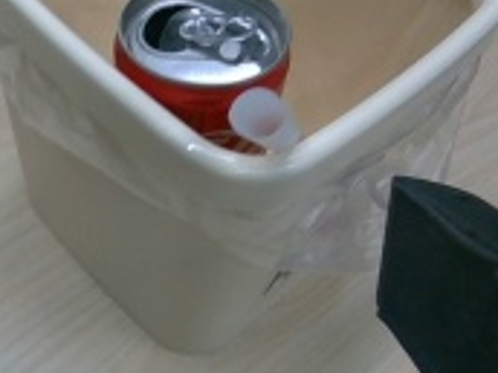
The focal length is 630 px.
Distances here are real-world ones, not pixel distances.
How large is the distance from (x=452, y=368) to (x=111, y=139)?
0.442ft

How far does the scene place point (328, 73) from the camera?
0.33m

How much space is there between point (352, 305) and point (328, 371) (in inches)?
1.55

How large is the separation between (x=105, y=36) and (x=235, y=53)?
13.9 centimetres

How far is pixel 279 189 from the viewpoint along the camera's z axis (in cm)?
17.9

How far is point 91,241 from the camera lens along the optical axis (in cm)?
27.8

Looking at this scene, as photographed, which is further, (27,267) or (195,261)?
(27,267)

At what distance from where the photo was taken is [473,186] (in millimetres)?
394

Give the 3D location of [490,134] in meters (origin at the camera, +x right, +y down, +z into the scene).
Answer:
(0.147, -0.033, 0.424)

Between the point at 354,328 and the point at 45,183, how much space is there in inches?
6.51

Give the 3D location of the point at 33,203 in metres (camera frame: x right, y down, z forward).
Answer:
(-0.113, 0.009, 0.315)

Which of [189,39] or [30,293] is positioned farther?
[30,293]

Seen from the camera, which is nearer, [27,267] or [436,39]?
[436,39]

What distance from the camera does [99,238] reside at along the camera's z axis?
268mm

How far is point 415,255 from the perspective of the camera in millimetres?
95

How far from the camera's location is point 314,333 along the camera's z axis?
314 mm

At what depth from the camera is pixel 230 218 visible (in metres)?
0.19
